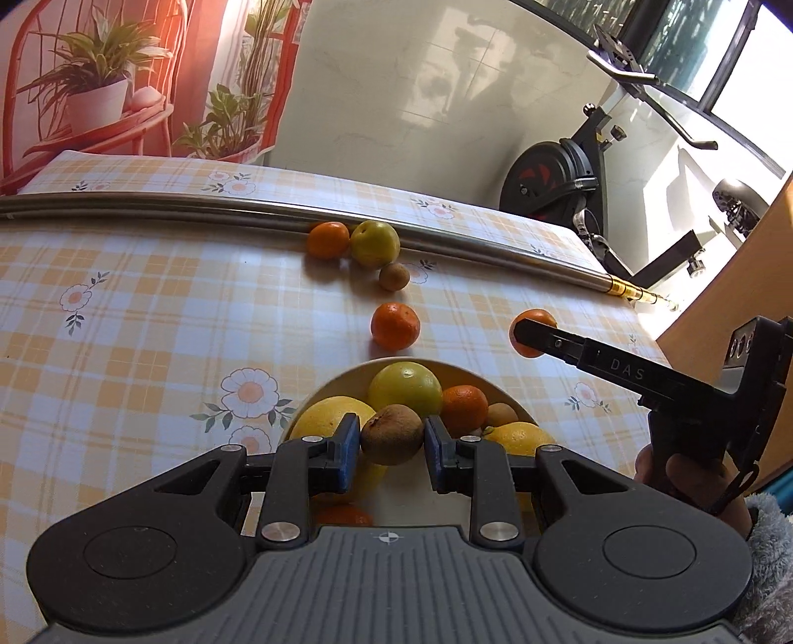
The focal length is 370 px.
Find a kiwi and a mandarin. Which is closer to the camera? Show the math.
Kiwi: at (392, 435), depth ≈ 13.6 cm
Mandarin: at (395, 326), depth ≈ 27.9 cm
Depths: 13.6 < 27.9
Closer to the camera: kiwi
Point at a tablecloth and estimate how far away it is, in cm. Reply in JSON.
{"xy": [149, 317], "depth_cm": 23.8}
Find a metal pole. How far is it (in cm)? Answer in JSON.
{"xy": [198, 202], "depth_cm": 30.4}
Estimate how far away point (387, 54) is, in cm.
104.4
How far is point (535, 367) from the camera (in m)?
0.340
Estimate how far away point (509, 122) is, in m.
1.312
